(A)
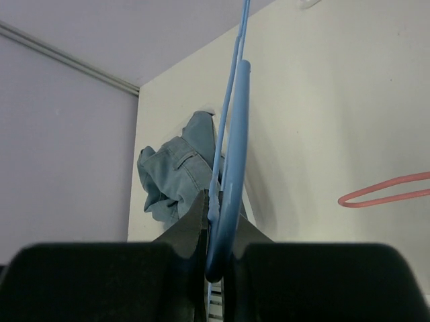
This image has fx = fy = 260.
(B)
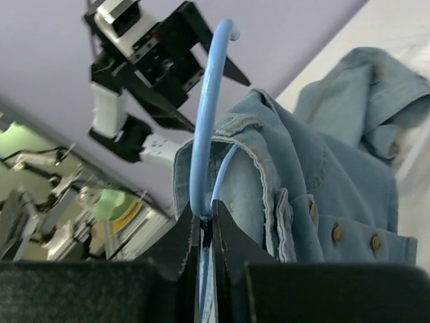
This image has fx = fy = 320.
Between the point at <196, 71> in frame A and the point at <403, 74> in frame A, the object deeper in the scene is the point at <196, 71> in frame A.
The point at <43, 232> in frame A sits 29.4 inches from the camera.
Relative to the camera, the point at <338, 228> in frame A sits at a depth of 19.0 inches.
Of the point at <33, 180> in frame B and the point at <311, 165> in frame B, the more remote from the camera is the point at <33, 180> in frame B.
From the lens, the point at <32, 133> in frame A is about 30.4 inches away.
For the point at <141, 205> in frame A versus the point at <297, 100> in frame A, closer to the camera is the point at <297, 100> in frame A.
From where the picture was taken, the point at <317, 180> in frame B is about 10.4 inches away.
